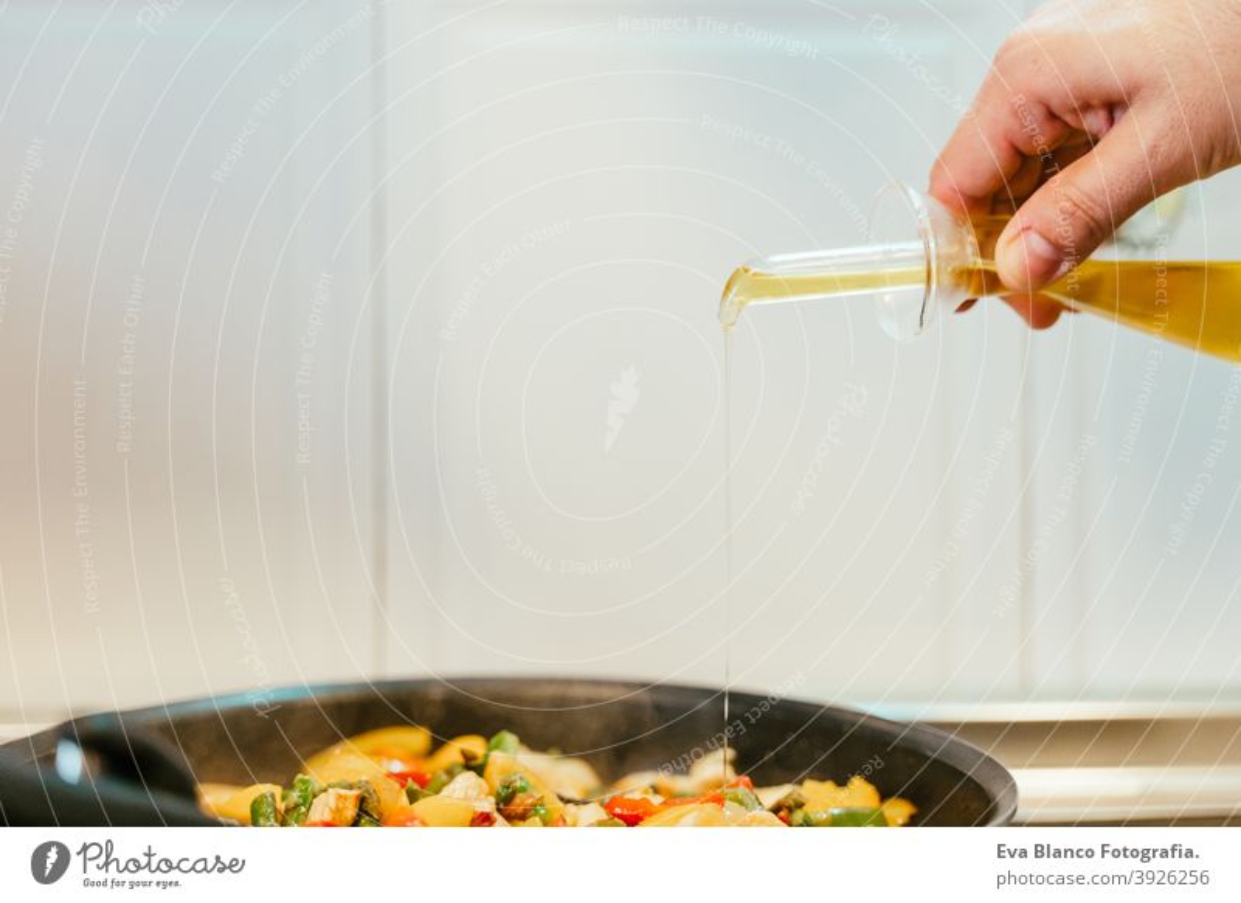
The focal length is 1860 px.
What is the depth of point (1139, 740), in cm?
58.7
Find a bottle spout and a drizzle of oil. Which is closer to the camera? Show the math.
Bottle spout: pixel (875, 269), depth: about 51.4 cm
Drizzle of oil: pixel (728, 534), depth: about 59.2 cm
Comparison: 51.4 < 59.2
Answer: bottle spout
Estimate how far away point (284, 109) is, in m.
0.544
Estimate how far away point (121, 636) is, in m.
0.544
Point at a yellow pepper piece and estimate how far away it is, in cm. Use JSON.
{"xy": [233, 799], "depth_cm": 53.0}
